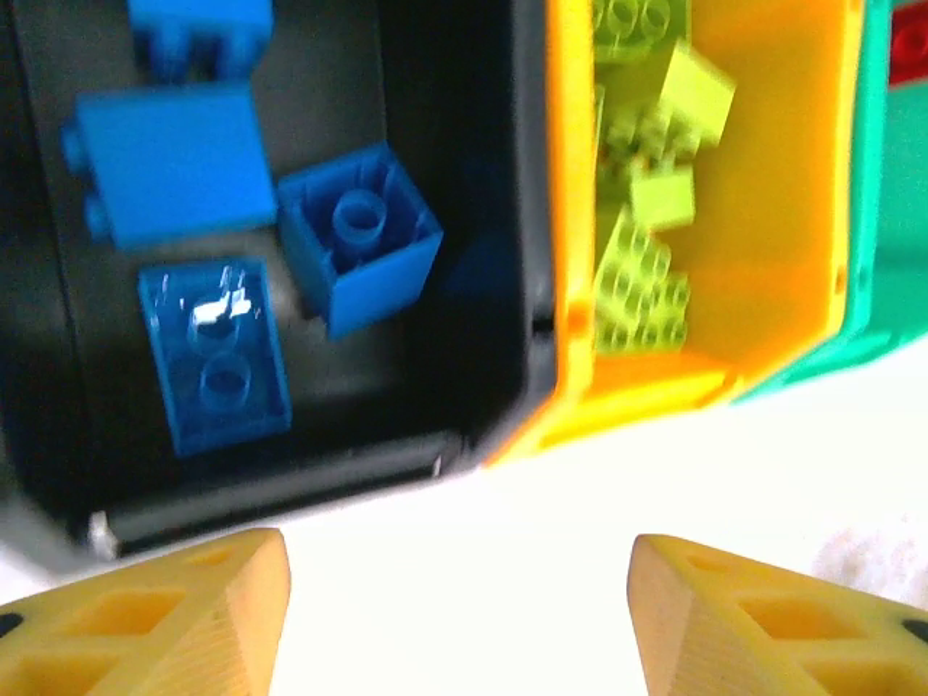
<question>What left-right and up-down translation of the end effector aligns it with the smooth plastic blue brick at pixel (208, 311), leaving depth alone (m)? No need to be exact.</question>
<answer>left: 0.07m, then up: 0.01m</answer>
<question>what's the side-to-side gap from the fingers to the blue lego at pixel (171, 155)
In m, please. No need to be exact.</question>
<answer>left: 0.07m</answer>
